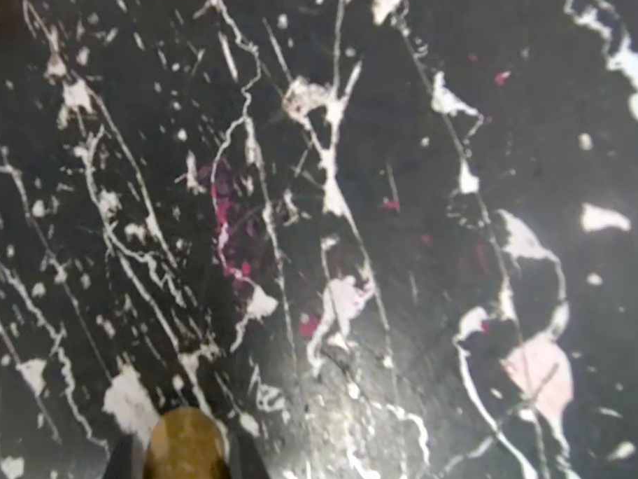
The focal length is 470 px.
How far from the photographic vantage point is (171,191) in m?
0.10

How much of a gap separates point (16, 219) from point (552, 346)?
12.2cm

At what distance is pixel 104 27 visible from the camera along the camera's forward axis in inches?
3.43

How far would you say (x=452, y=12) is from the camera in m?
0.11

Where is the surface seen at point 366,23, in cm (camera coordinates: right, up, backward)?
(0.9, 4.3, -10.2)

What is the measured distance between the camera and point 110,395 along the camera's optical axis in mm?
100

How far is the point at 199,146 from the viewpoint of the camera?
97mm

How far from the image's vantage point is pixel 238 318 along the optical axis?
4.12 inches

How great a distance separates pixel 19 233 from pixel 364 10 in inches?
3.39

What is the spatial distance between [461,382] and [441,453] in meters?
0.02

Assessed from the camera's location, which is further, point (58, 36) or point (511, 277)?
point (511, 277)

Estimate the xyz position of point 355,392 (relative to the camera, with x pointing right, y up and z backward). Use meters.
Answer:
(0.006, -0.032, -0.115)

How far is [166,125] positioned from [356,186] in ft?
0.14

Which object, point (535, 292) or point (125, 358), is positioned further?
point (535, 292)

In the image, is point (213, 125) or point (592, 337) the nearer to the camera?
point (213, 125)

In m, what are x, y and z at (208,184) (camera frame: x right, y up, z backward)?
(-0.024, 0.011, -0.098)

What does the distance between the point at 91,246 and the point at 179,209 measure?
0.02m

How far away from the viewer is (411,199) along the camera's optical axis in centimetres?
11.1

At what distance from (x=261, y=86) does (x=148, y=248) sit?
4.1 centimetres

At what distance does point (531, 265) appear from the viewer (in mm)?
120

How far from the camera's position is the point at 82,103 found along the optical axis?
8.8cm
